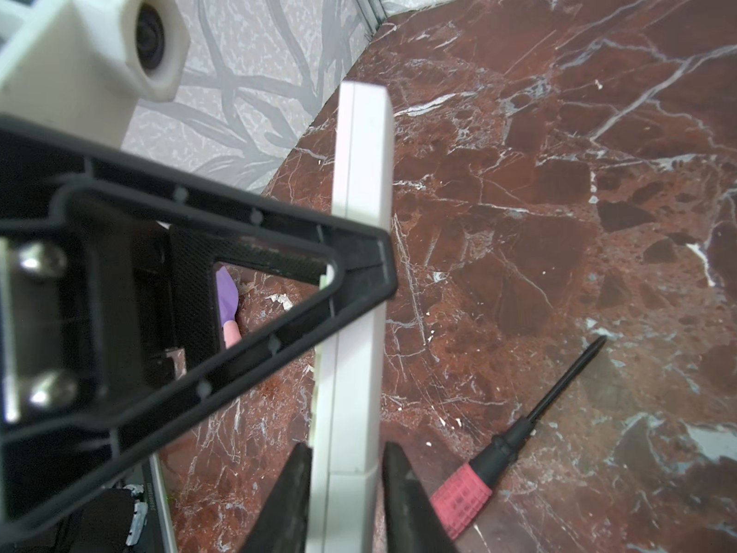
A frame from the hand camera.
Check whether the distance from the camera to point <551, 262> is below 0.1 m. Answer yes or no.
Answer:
No
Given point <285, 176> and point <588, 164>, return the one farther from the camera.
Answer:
Point <285, 176>
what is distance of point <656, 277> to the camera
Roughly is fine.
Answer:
0.20 m
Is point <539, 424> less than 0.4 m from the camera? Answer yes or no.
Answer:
Yes
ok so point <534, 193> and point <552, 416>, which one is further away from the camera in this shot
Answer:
Point <534, 193>
